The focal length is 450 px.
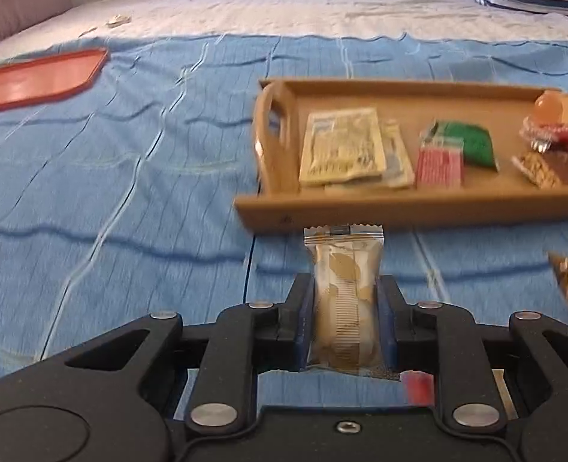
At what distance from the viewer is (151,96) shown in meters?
0.483

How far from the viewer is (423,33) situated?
0.807 meters

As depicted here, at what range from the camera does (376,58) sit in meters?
0.608

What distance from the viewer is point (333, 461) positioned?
0.055m

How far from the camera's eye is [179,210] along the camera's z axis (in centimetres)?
30.3

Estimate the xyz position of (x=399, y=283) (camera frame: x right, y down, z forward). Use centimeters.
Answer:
(6.3, 3.0, 24.2)

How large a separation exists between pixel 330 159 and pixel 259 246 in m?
0.102

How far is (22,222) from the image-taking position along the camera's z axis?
0.974 feet

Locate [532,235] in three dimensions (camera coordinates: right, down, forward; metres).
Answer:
(0.166, 0.006, 0.269)

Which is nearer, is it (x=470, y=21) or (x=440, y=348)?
(x=440, y=348)

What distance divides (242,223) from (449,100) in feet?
0.984

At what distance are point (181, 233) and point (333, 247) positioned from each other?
15.5cm

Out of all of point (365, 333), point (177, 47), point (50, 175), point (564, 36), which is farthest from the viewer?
point (564, 36)

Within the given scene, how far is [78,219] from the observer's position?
0.297 m

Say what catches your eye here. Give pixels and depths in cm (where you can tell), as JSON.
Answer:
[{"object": "clear-wrapped biscuit packet", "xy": [345, 279]}, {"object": "pink snack", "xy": [418, 387], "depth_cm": 17.2}, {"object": "orange-red tray lid", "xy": [9, 87], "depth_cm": 58.4}, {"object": "wooden tray", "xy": [471, 213], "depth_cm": 27.6}]

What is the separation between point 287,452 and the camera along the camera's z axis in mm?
58

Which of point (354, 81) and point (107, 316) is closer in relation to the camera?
point (107, 316)

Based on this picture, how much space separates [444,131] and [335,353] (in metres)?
0.276
